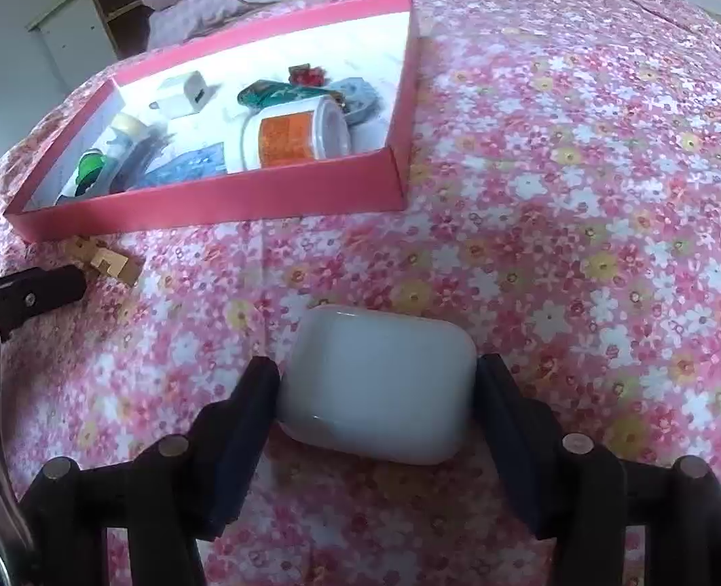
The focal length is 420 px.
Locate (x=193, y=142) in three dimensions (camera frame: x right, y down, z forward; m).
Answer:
(-0.105, -0.091, 0.232)

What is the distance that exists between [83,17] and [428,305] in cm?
152.9

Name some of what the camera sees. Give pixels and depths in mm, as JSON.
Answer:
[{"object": "floral bedspread", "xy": [615, 208], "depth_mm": 139}, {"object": "white earbud case", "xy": [378, 384], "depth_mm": 109}]

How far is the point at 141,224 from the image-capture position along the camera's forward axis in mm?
195

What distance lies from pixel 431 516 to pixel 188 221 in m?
0.163

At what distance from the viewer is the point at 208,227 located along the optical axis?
0.188m

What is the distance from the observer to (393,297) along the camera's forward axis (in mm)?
146

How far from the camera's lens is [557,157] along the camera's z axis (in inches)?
6.34

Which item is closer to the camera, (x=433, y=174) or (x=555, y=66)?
(x=433, y=174)

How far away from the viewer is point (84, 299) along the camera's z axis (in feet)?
0.617

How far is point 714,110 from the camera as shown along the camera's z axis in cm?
14.7

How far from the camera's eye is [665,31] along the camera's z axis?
23.8 cm

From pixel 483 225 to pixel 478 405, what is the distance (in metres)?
0.074

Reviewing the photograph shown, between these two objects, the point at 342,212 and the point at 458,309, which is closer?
the point at 458,309

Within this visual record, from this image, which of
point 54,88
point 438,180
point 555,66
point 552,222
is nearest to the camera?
point 552,222

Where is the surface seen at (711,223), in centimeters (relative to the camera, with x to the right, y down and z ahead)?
(13.8, -2.4, 12.0)

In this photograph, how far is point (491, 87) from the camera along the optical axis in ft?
0.643

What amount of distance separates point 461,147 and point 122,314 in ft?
0.577
